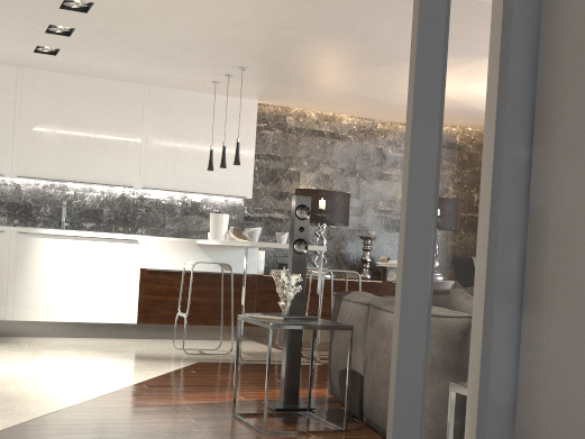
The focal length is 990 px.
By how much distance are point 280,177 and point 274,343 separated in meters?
1.93

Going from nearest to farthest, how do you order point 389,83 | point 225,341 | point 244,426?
point 244,426, point 389,83, point 225,341

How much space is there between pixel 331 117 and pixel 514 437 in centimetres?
943

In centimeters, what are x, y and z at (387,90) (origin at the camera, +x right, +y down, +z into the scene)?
(89, -121, 931)

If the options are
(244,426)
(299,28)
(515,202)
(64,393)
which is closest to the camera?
(515,202)

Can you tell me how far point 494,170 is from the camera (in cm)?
207

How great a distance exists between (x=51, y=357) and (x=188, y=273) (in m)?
2.23

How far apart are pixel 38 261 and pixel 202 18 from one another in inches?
138

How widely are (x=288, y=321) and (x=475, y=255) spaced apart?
3.30 m

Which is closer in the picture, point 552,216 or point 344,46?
point 552,216

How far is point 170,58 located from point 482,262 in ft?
23.2

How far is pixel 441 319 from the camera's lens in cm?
202

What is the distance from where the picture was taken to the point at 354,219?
11400mm

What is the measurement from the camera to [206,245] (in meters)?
10.2

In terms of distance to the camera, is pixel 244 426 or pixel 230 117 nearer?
pixel 244 426

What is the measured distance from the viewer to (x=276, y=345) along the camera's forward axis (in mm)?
9681

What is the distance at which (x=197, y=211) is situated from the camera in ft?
35.5

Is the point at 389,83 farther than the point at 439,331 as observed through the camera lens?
Yes

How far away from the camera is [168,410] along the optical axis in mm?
5740

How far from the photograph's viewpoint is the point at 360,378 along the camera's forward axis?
554cm

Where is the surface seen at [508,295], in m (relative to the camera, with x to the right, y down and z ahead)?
(0.45, 0.16, 2.06)

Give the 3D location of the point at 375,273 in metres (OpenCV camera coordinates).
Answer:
(0.95, 0.62, 11.47)

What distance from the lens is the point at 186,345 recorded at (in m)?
9.58
